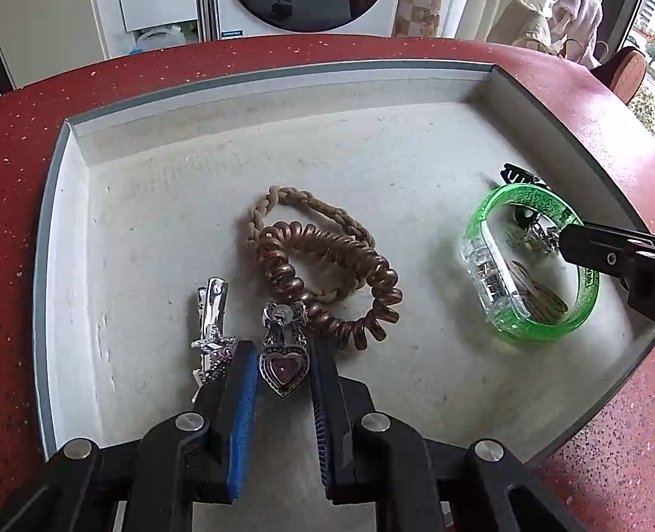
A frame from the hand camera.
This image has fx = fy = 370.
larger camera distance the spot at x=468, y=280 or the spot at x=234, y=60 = the spot at x=234, y=60
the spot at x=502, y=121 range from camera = 24 cm
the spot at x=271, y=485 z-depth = 11 cm
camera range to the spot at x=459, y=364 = 14 cm
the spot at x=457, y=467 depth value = 7 cm
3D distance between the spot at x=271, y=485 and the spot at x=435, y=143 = 20 cm
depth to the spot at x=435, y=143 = 21 cm
